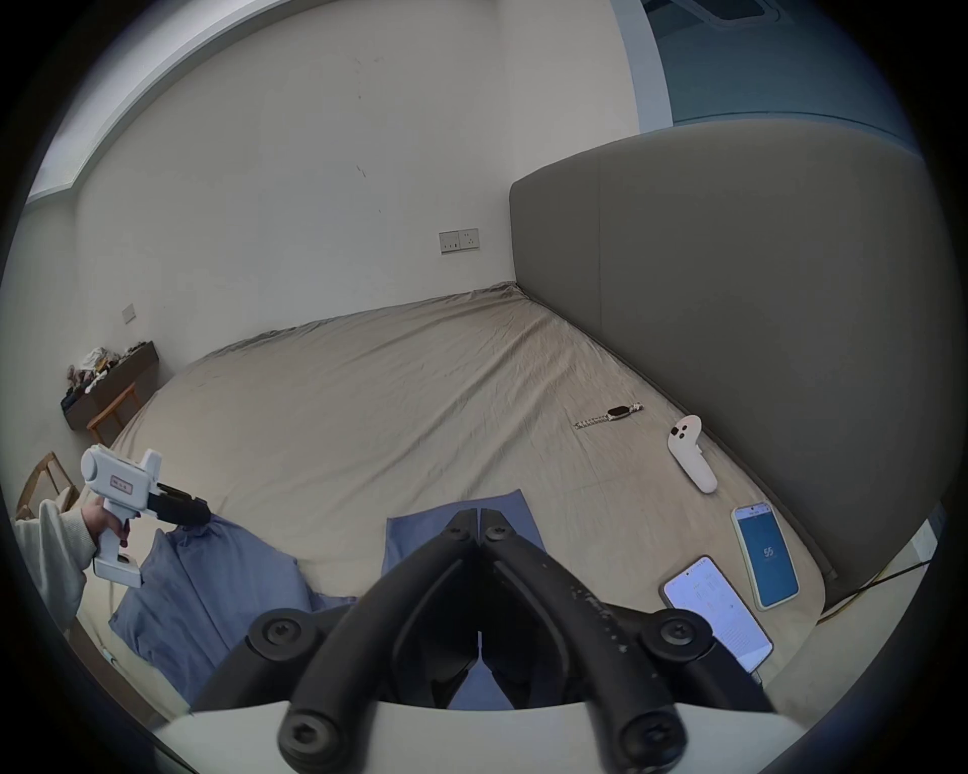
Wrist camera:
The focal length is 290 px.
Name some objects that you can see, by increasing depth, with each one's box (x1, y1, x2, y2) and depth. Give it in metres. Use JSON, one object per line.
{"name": "white VR controller", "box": [668, 415, 718, 494], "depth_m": 0.363}
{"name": "white wall socket", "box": [439, 231, 461, 254], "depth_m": 1.179}
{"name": "white wall socket", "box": [459, 228, 480, 250], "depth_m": 1.190}

